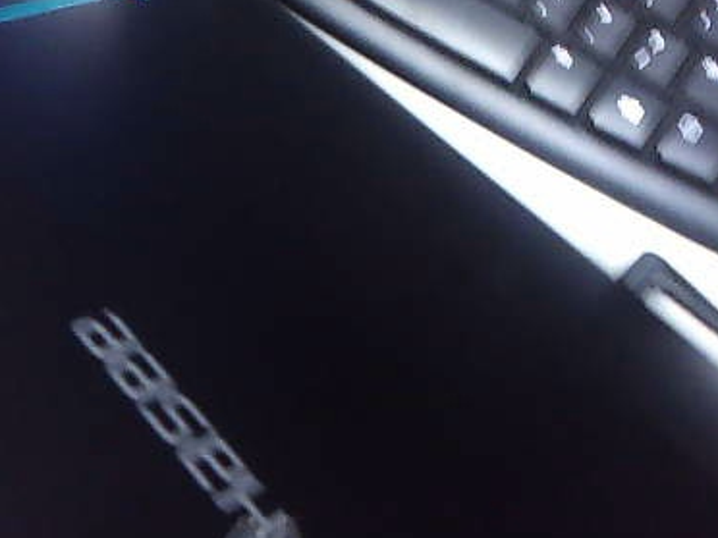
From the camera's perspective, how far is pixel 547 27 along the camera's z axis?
291mm

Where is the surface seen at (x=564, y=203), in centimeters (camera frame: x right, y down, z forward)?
(7.0, -2.2, 29.8)

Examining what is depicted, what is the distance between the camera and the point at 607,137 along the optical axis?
0.934 ft

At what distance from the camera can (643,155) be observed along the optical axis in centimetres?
28.1

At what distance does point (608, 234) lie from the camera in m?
0.29

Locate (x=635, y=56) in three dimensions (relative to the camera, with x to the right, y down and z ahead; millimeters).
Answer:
(90, -69, 282)

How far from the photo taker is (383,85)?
1.065 ft

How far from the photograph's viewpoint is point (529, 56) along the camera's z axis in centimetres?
29.2

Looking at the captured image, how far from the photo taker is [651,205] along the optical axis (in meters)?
0.28

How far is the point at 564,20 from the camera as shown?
0.29 meters

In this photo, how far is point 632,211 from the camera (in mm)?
292

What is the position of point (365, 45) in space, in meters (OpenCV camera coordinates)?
(0.003, -0.083, 0.319)
